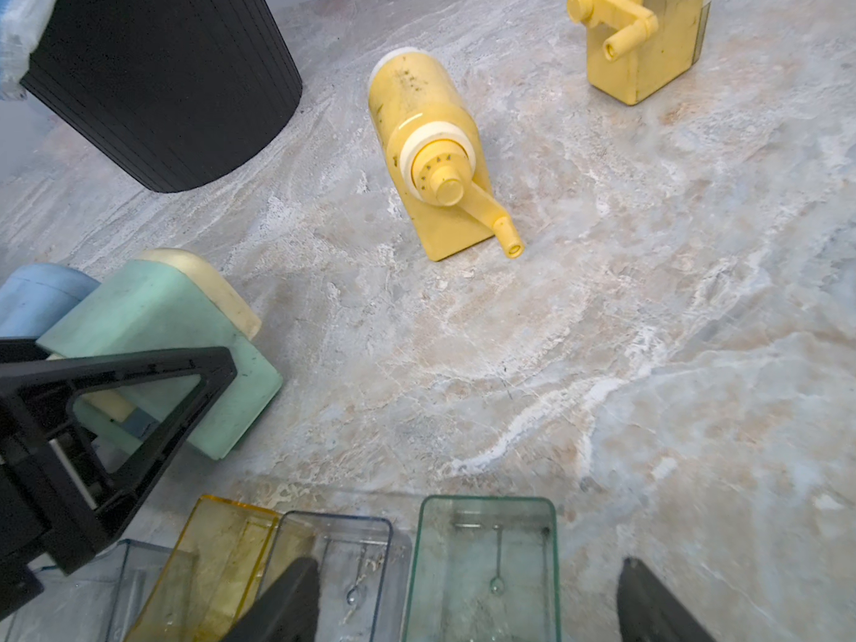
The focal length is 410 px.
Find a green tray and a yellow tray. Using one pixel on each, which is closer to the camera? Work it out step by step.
Green tray: at (485, 588), depth ≈ 16.5 cm
Yellow tray: at (199, 582), depth ≈ 19.2 cm
Compare the depths: 16.5 < 19.2
Closer to the camera: green tray
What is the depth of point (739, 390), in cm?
17.7
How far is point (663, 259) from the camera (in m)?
0.217
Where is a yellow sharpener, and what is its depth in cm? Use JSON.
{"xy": [440, 160], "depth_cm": 18.5}
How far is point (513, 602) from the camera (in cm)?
16.1
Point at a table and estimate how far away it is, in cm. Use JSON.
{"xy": [805, 357], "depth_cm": 17.6}
